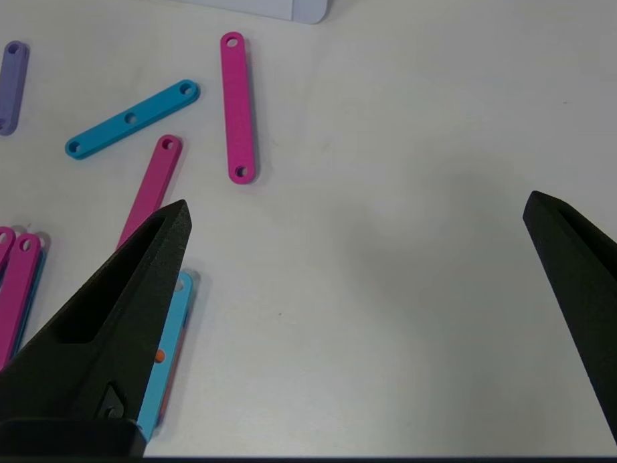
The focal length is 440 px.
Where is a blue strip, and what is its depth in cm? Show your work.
Position in the image: (179, 96)
Opposite edges: (67, 154), (197, 86)
Size in pixels = √((197 - 67)² + (154 - 86)²) = 147 px
True size ≈ 11.9 cm
Depth = focal length × true size / size in pixels = 440 × 11.9 / 147 = 35.6 cm
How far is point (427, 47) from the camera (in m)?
0.35
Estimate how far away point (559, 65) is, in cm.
33.5
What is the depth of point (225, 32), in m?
0.37
